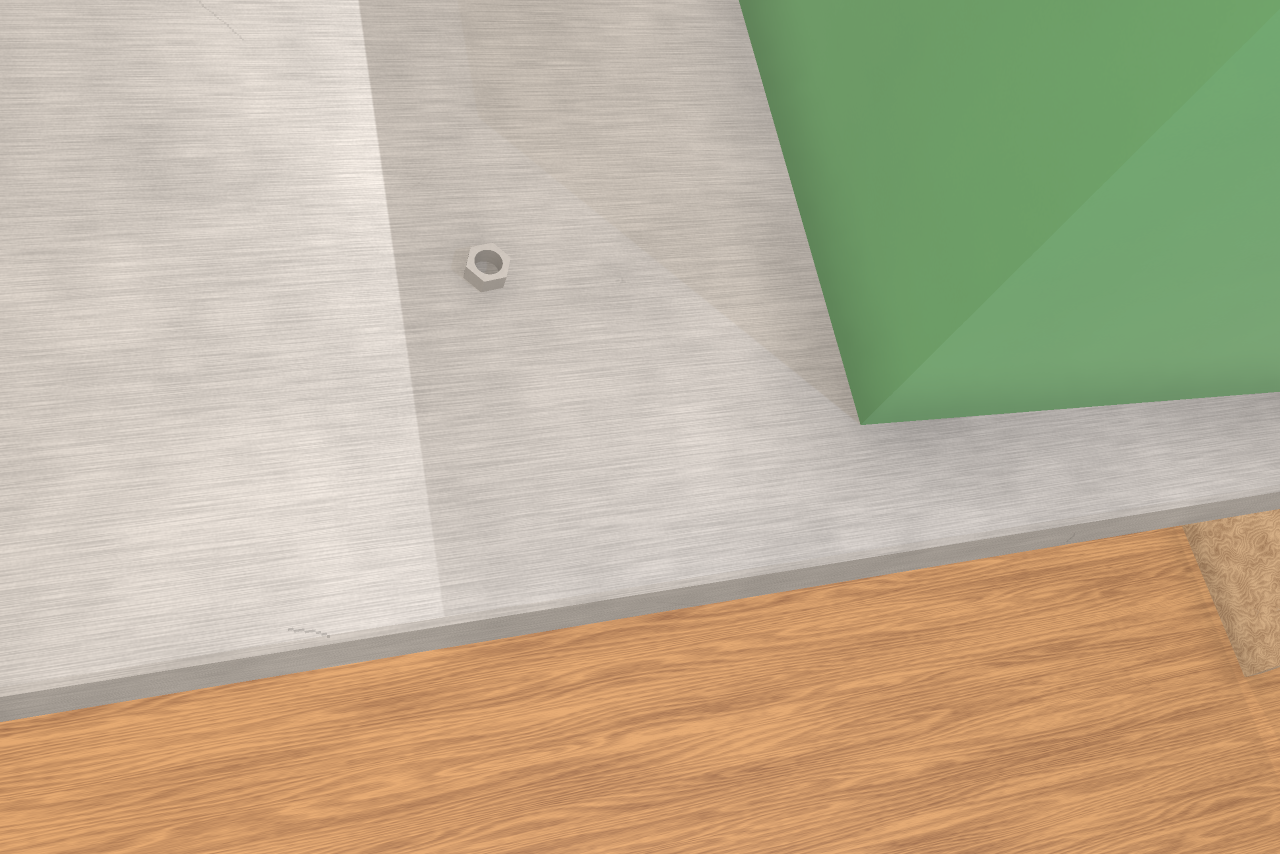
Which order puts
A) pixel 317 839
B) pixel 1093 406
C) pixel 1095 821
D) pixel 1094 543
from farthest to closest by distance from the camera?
pixel 1094 543 > pixel 1095 821 > pixel 317 839 > pixel 1093 406

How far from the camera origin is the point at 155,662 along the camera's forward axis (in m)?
0.314

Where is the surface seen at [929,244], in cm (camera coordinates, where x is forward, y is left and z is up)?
(35.6, -8.4, 5.3)

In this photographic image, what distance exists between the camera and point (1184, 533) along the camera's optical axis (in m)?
1.228

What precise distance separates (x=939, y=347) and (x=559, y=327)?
0.116 meters

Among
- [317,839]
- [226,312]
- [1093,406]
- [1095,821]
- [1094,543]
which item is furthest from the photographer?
[1094,543]

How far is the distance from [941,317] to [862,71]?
0.088 meters

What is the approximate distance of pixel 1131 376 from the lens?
410mm

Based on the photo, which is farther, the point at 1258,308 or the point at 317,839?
the point at 317,839

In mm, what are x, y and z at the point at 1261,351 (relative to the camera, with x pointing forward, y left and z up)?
(413, -208, 25)

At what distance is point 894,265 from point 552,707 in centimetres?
68.7

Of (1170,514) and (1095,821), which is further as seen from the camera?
(1095,821)

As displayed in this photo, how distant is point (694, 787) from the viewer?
3.250 feet

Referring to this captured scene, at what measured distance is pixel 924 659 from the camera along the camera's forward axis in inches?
43.03

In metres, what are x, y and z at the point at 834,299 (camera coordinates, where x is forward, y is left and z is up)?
(0.413, -0.065, 0.043)

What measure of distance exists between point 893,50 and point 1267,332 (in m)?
0.154

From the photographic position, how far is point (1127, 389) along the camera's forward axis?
421 mm

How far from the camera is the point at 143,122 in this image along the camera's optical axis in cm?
37.9

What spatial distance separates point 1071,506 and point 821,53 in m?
0.172

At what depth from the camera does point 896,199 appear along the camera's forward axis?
14.61 inches

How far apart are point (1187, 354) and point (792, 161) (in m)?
0.147

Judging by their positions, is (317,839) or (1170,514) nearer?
(1170,514)

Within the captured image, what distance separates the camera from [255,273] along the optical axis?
367 millimetres
